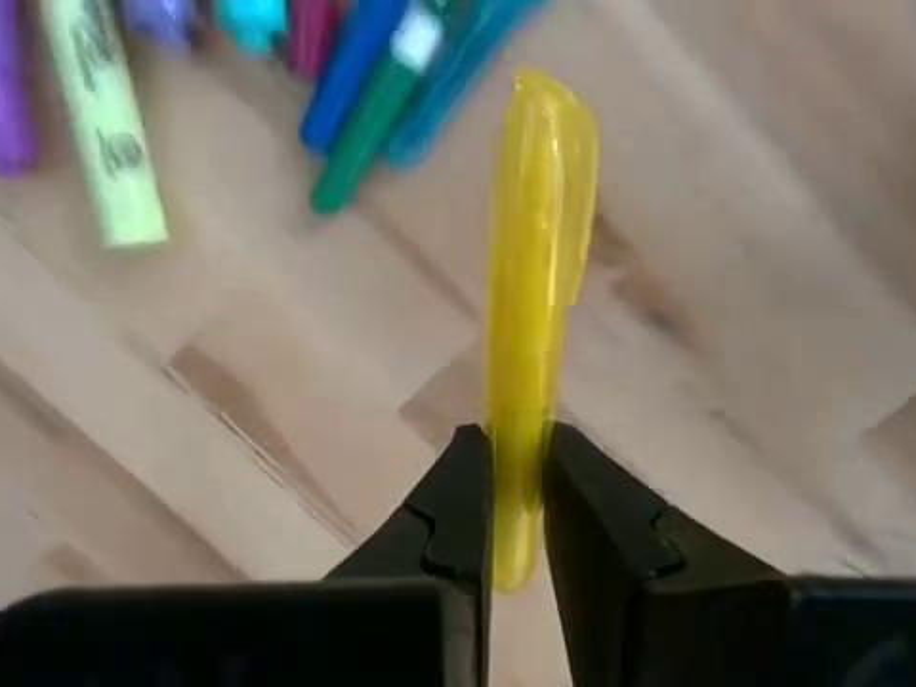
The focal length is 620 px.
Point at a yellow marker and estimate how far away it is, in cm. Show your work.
Position in the image: (83, 37)
Edges: (73, 128), (138, 111)
Size in the image = √((138 − 73)² + (128 − 111)²) = 67 px
Physical size ≈ 1.8 cm
Distance from the camera = focal length × physical size / size in the image = 620 × 1.8 / 67 = 16.7 cm
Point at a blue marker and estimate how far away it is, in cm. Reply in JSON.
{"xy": [409, 145], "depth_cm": 17.0}
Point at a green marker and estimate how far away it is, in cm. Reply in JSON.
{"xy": [397, 73], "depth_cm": 16.2}
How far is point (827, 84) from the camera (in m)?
0.163
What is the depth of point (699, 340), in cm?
18.6
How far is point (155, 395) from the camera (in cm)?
21.2
